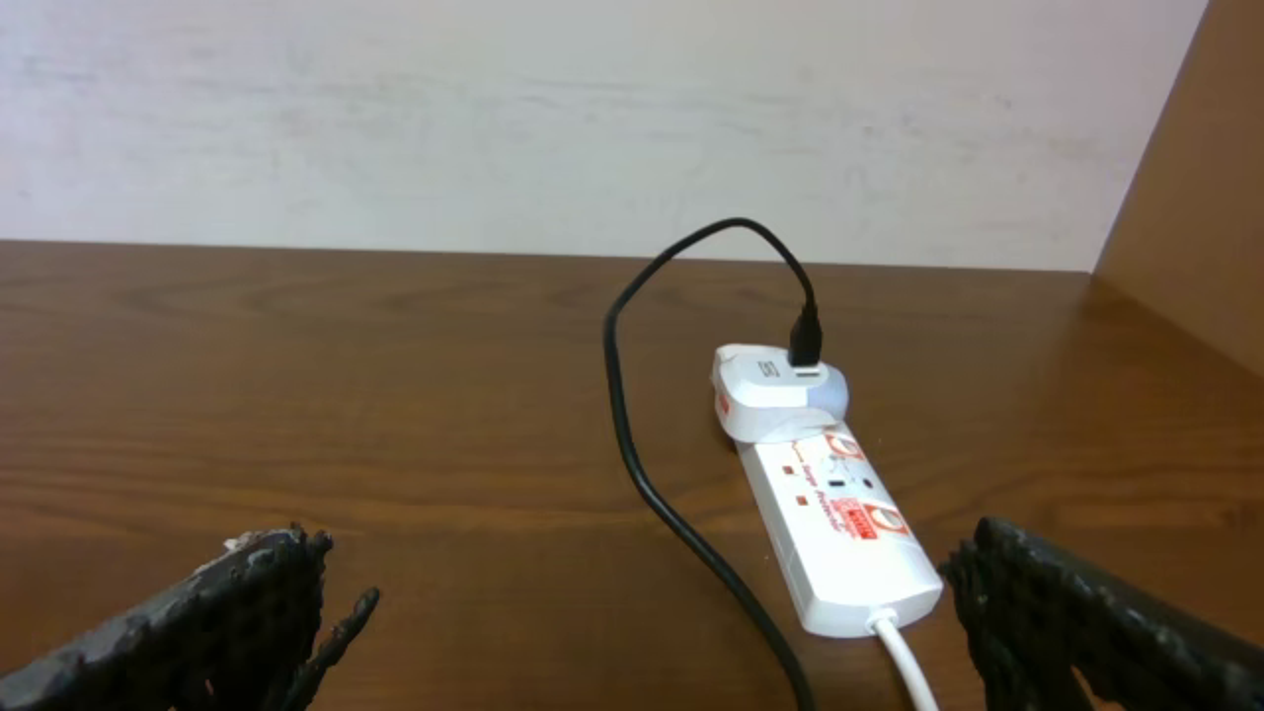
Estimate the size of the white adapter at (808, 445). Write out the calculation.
Actual span ≈ 15.2 cm
Endpoints: (769, 347), (881, 626)
Apparent span = sqrt((881 - 769)^2 + (626 - 347)^2) = 301 px
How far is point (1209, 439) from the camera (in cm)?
42.4
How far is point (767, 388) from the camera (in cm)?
34.2
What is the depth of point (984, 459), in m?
0.393
